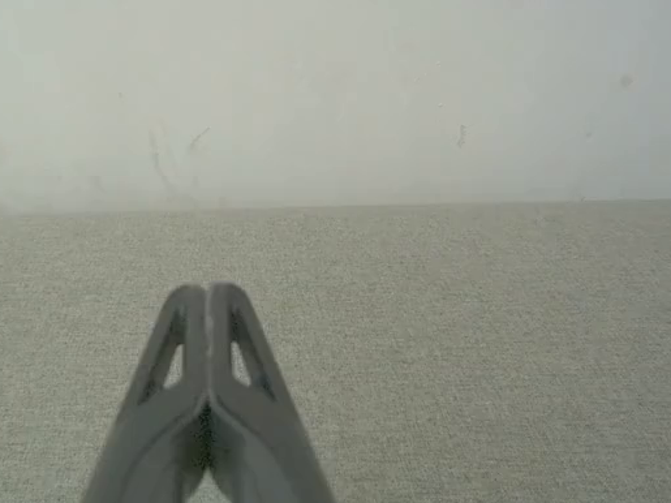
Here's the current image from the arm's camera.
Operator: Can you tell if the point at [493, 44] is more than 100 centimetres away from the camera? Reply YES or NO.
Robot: NO
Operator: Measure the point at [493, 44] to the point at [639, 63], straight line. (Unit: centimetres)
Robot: 12 centimetres
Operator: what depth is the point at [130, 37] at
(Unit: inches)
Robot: 19 inches
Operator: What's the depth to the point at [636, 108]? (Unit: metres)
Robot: 0.58 metres
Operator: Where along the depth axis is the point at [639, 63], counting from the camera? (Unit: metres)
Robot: 0.56 metres
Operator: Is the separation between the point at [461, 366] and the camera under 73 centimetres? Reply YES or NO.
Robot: YES
